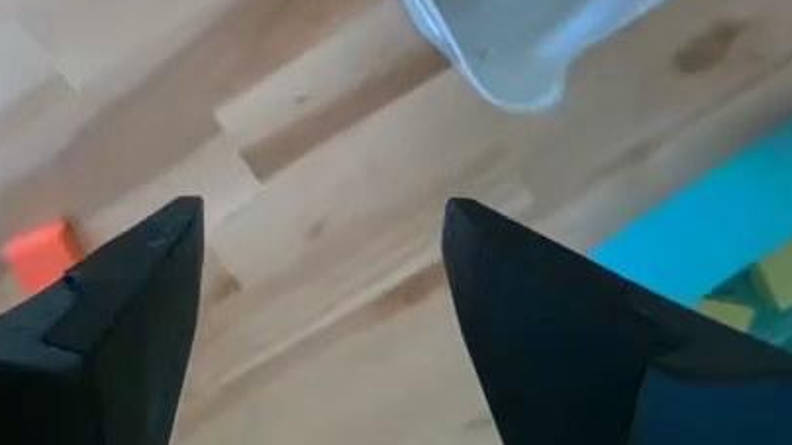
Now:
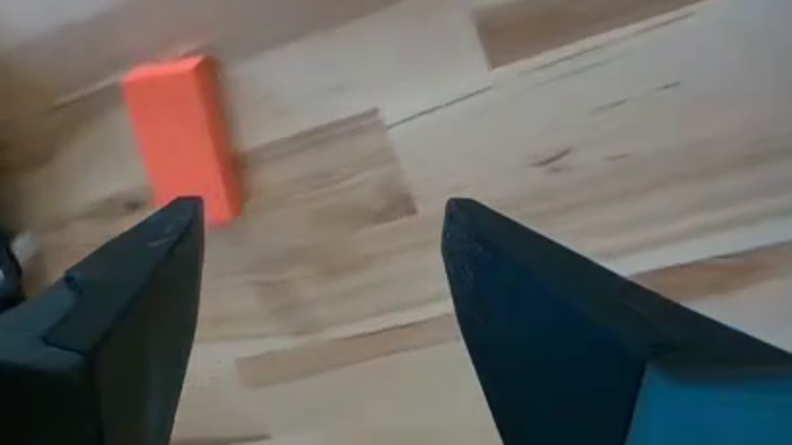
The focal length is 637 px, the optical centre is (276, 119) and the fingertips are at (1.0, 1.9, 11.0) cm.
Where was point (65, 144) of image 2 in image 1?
out of view
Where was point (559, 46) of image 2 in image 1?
[297, 159]
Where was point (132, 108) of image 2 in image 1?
[16, 270]
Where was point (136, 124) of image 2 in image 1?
[20, 281]
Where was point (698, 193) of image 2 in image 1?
[402, 232]
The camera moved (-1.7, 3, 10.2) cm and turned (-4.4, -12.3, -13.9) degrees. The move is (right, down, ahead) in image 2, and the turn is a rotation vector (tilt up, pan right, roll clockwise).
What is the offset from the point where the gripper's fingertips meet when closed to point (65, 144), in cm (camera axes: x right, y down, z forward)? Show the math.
Match in image 1: out of view, so can't triangulate
Depth ≈ 25.7 cm
Right of the camera = (x − centre x) × depth / focal length = (65 − 276) × 25.7 / 637 = -8.5 cm
Down from the camera = (y − centre y) × depth / focal length = (144 − 119) × 25.7 / 637 = 1.0 cm
Offset = (right, down, depth) − fingertips = (-8.5, 1.0, 25.7) − (1.0, 1.9, 11.0) = (-9.5, -0.9, 14.7) cm
Between the fingers? no
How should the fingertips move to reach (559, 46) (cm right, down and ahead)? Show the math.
Match in image 1: (297, 159)
Lens distortion: small
Corrected for the turn = (297, 159) rotated by (4.4, 12.3, 13.9) degrees = (431, 132)
Disparity in x = 431 − 559 = -128 px
Pixels from centre = 431 − 276 = 155 px
Depth = (focal length × move right − pixels from centre × move ahead) / disparity = (637 × (-1.7) − 155 × 10.2) / (-128) = (-1082.9 − 1581) / (-128) = -2663.9 / (-128) = 20.8 cm
Right of the camera = (x − centre x) × depth / focal length = (559 − 276) × 20.8 / 637 = 9.2 cm
Down from the camera = (y − centre y) × depth / focal length = (46 − 119) × 20.8 / 637 = -2.4 cm
Offset = (right, down, depth) − fingertips = (9.2, -2.4, 20.8) − (1.0, 1.9, 11.0) = (8.2, -4.3, 9.8) cm
Between the fingers? no
